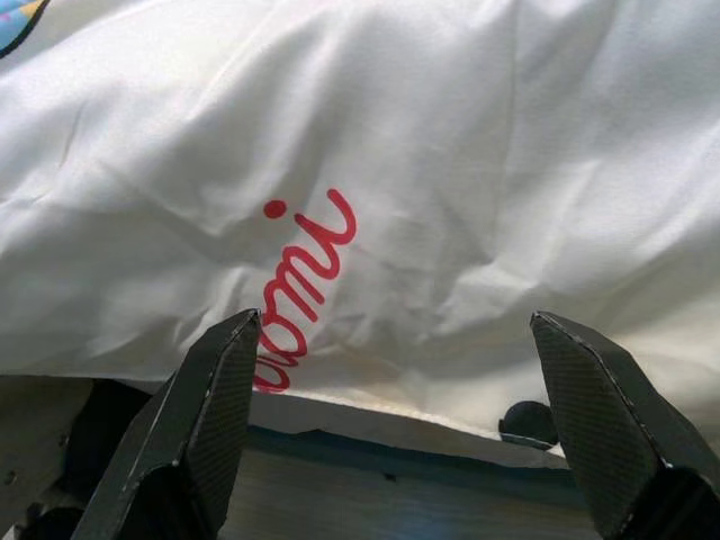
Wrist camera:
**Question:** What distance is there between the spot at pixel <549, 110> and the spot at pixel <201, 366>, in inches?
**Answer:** 4.4 in

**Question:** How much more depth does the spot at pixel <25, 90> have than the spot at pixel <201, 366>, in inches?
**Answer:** 3.1 in

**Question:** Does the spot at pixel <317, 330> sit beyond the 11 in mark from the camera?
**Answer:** no

